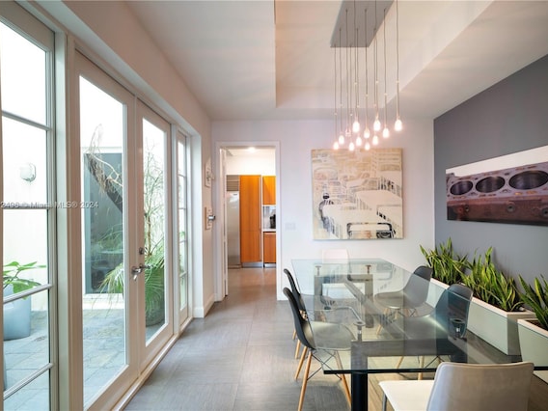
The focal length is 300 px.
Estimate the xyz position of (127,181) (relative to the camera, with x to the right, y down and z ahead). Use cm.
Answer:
(-105, -17, 221)

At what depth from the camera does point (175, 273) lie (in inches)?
126

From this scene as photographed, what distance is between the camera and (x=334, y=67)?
343 centimetres

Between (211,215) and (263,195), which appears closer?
(211,215)

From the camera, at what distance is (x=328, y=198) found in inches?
172

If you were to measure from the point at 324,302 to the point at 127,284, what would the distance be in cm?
145

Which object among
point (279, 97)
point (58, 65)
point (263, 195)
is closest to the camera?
point (58, 65)

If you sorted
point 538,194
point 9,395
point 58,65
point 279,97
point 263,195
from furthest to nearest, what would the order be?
point 263,195 → point 279,97 → point 538,194 → point 58,65 → point 9,395

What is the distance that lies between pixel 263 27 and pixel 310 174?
2.45 metres

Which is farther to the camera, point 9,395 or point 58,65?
point 58,65

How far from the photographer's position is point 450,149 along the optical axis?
3.95 metres

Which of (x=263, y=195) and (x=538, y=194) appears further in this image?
(x=263, y=195)

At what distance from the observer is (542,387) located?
2221 millimetres

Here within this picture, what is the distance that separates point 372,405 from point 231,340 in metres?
1.57

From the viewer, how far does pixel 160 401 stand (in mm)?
2137

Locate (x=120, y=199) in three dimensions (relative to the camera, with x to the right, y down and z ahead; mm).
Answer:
(-1081, -44, 2155)

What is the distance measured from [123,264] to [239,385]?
4.14 ft

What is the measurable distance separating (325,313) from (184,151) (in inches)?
103

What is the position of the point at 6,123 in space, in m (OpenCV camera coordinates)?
(-1.06, -0.33, 1.22)

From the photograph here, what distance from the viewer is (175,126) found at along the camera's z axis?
322cm

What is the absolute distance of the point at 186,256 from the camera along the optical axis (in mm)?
3676

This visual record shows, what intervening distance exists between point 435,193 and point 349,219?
132 centimetres

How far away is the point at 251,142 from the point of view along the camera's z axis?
4.41m
